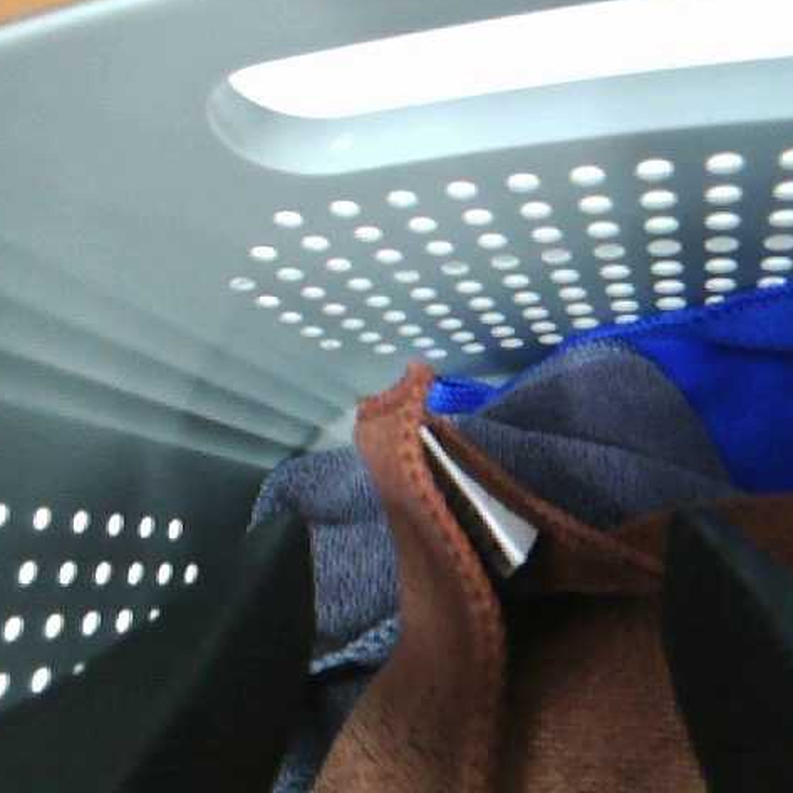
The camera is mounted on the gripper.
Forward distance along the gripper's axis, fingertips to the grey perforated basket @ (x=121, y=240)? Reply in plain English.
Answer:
About 1.6 inches, forward only.
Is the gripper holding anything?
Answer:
No, its fingers look open on either side of the brown cloth.
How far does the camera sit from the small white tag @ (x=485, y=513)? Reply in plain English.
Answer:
About 5.2 inches from the camera.
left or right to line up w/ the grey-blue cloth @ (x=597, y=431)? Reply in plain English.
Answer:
Right, as far as I can tell.
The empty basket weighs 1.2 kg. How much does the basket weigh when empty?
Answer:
The empty basket weighs 1.2 kg.
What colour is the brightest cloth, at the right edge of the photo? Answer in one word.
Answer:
Blue
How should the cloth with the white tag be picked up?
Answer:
Pinch a raised fold and lift.
